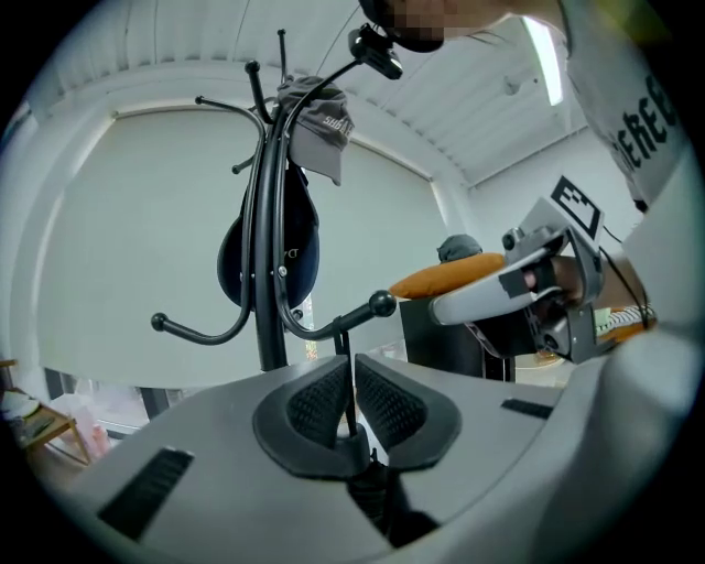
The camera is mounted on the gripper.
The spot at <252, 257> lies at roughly 18 cm from the camera.
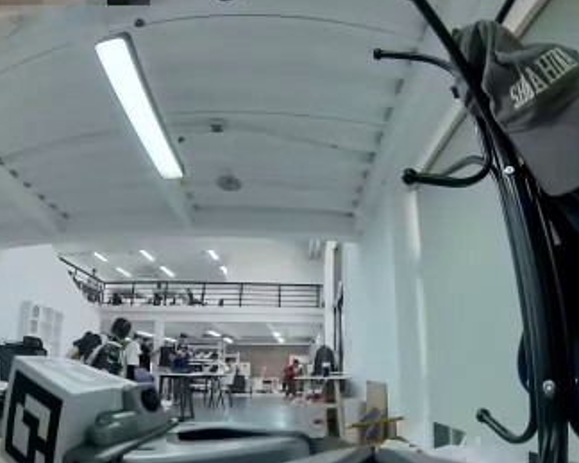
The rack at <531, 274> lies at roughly 19 cm from the camera.
